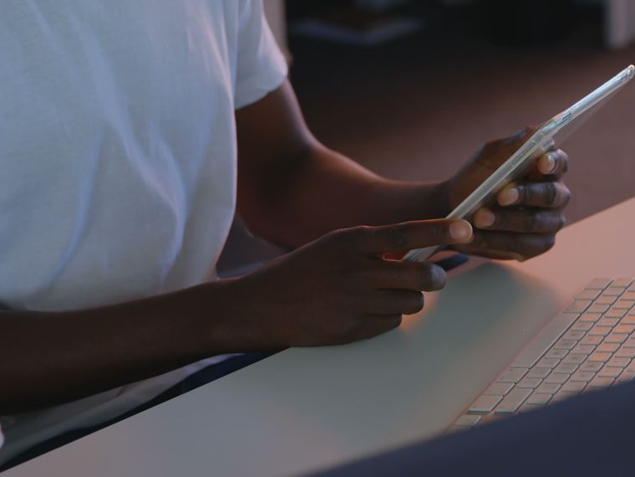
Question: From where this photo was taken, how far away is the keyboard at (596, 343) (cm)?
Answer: around 116.6 centimeters

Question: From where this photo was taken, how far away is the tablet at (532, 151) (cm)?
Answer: around 122.1 centimeters

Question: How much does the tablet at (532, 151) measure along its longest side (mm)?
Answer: around 228 millimeters

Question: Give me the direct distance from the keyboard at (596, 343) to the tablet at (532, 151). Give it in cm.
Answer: around 15.8 centimeters

